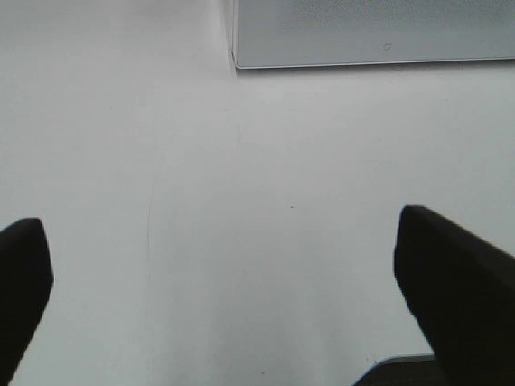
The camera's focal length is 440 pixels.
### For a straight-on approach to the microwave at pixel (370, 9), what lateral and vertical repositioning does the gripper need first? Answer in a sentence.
Shift 162 millimetres to the right and 45 millimetres up.

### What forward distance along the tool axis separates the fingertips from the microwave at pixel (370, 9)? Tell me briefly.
398 millimetres ahead.

